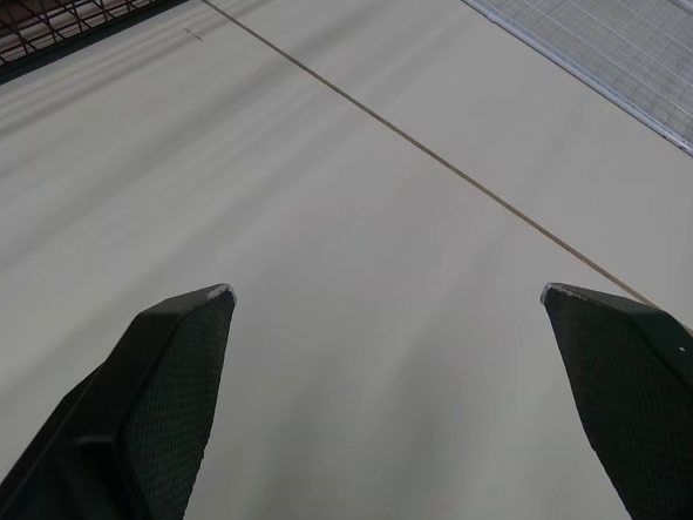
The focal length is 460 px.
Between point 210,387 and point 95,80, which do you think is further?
point 95,80

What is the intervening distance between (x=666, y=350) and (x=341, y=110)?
0.24 metres

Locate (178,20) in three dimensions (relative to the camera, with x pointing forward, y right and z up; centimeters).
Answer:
(28.5, -10.5, 14.9)

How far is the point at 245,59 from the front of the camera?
28.1cm

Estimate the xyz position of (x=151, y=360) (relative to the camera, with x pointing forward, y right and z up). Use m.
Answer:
(0.065, -0.028, -0.014)

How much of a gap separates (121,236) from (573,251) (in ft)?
0.75

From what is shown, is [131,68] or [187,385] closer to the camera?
[187,385]

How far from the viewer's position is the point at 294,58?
28.9 cm

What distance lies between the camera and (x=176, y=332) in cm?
7.2

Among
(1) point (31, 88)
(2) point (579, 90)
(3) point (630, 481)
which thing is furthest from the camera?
(2) point (579, 90)

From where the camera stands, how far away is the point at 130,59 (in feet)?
0.86

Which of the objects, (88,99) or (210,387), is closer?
(210,387)

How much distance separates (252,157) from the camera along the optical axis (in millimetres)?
245

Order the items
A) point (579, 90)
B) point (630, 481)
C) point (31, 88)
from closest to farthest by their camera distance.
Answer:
1. point (630, 481)
2. point (31, 88)
3. point (579, 90)

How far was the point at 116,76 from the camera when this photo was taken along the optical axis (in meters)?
0.25

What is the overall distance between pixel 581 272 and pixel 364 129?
143 mm

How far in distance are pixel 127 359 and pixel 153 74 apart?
241 millimetres

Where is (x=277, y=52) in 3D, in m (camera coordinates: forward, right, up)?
(0.289, -0.044, 0.131)

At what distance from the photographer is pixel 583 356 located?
8.6cm

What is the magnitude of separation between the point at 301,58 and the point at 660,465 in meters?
0.28

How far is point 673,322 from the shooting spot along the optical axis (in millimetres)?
72

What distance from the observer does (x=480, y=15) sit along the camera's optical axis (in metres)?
0.36

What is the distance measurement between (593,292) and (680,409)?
34 mm
